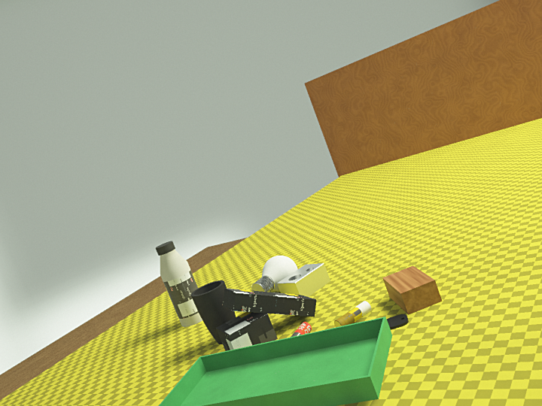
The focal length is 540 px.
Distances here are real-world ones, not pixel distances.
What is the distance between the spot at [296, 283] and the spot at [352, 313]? 16 cm
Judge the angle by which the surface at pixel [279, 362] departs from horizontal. 0 deg
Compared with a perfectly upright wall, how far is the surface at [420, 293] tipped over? 0 deg
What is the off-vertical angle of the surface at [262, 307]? 0 deg
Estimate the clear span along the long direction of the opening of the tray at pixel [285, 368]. 23 cm
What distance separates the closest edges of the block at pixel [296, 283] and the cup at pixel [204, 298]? 9 cm
